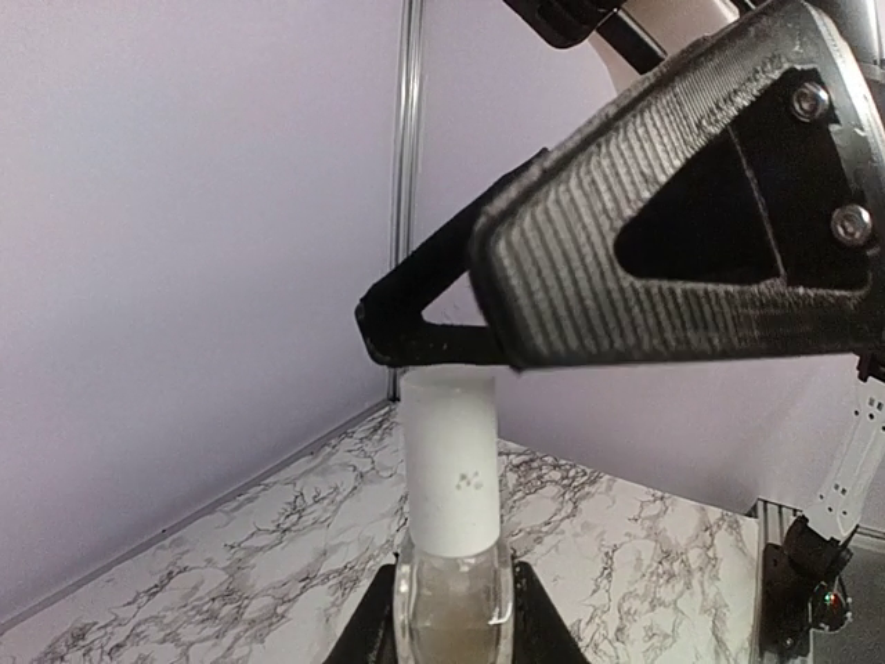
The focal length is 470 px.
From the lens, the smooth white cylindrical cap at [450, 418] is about 69 millimeters away.
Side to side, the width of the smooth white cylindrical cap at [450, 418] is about 14 millimeters.
